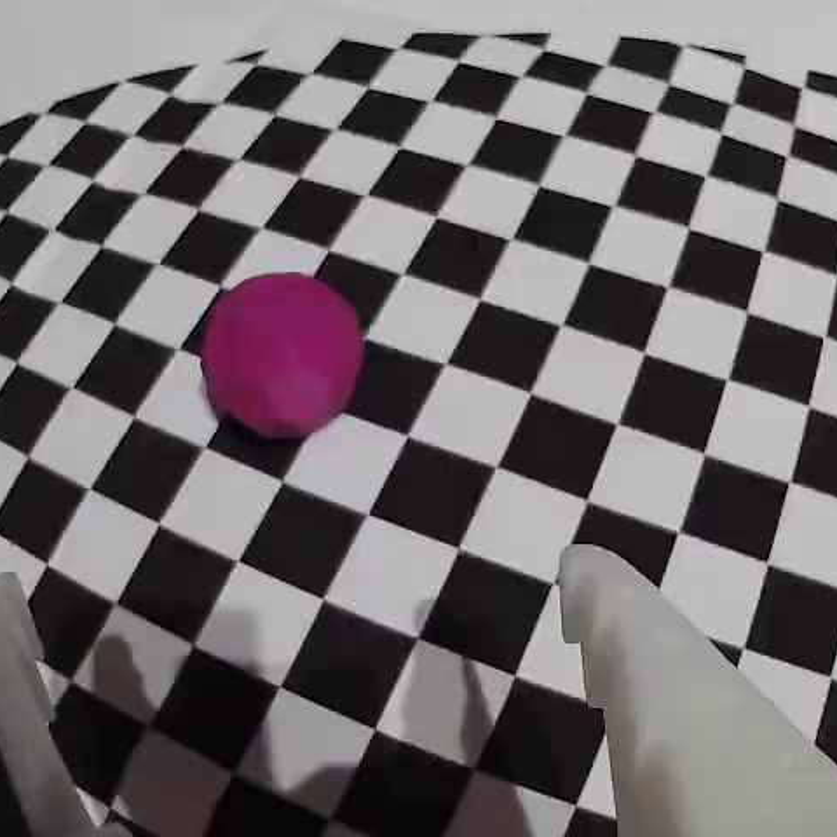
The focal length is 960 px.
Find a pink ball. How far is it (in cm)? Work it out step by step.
Position in the image: (285, 344)
Edges: (283, 274), (283, 436)
Size in the image = 436 - 274 = 162 px
Physical size ≈ 3.3 cm
Depth = focal length * physical size / size in the image = 960 * 3.3 / 162 = 19.6 cm
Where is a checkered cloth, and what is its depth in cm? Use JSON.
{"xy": [653, 279], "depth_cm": 22.6}
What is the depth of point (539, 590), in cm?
18.6
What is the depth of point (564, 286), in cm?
22.6
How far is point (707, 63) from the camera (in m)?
0.27
